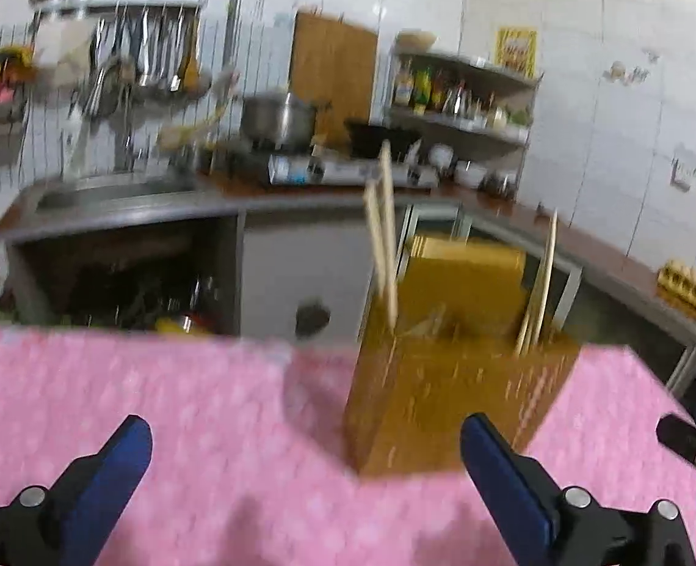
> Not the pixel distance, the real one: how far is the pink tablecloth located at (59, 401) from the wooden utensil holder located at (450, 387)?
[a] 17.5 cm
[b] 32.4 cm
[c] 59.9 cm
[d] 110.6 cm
[b]
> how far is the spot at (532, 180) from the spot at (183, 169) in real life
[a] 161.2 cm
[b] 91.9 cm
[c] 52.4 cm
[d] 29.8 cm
[a]
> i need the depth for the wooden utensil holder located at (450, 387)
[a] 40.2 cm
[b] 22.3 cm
[b]
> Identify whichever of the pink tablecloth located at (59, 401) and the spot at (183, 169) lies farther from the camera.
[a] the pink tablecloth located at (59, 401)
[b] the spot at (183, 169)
[b]
